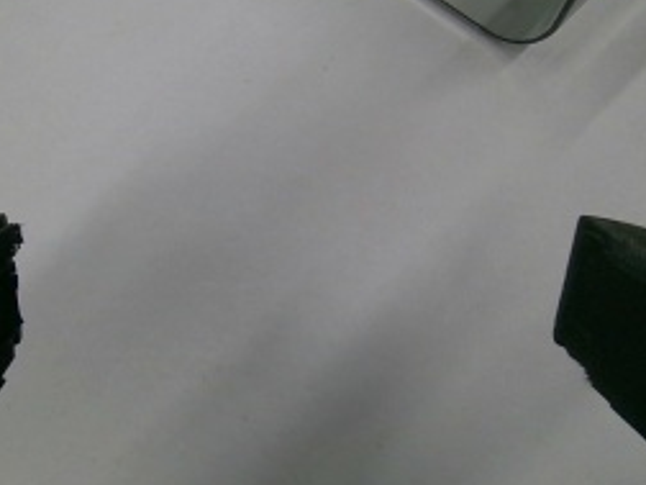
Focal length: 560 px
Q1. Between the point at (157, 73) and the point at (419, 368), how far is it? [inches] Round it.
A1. Approximately 4 in.

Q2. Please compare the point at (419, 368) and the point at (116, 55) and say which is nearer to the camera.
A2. It looks like the point at (419, 368) is nearer.

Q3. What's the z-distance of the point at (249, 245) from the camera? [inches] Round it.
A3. About 6 in from the camera.

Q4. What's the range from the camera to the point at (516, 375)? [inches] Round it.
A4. About 5 in.

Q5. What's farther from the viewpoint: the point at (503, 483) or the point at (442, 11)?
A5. That would be the point at (442, 11).

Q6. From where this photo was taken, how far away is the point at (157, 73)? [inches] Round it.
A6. Approximately 6 in.

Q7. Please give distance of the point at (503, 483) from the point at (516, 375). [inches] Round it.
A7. It's about 1 in.

